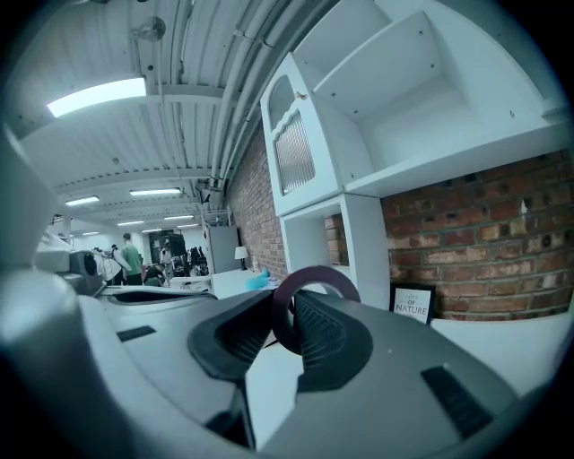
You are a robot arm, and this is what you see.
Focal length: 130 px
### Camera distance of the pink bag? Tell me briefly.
I don't see a pink bag.

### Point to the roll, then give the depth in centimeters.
(315, 271), 10.2 centimetres

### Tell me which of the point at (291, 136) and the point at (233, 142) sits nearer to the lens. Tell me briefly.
It looks like the point at (291, 136) is nearer.

